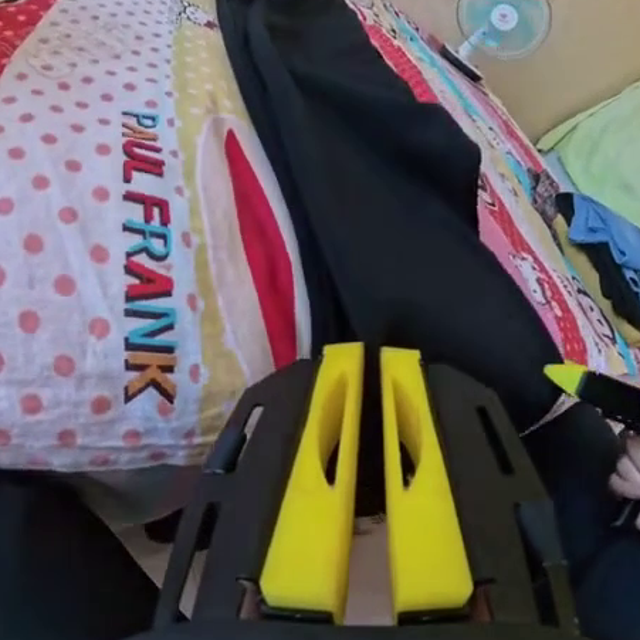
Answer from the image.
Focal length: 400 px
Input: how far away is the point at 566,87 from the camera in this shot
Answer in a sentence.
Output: Looking through the camera, the point at 566,87 is about 1583 mm away.
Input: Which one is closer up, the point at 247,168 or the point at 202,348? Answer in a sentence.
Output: For the point at 247,168 versus the point at 202,348, closer to the camera is the point at 202,348.
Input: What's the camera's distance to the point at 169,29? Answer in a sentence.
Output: The picture puts the point at 169,29 at a depth of 295 mm.
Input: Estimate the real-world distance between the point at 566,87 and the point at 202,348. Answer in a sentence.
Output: The Euclidean distance from the point at 566,87 to the point at 202,348 measures 2232 mm.
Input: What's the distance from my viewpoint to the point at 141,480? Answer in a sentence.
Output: The scene depth at the point at 141,480 is 184 mm.
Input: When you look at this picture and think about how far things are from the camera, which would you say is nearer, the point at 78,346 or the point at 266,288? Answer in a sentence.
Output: Comparing the point at 78,346 with the point at 266,288, the nearer to the camera is the point at 78,346.
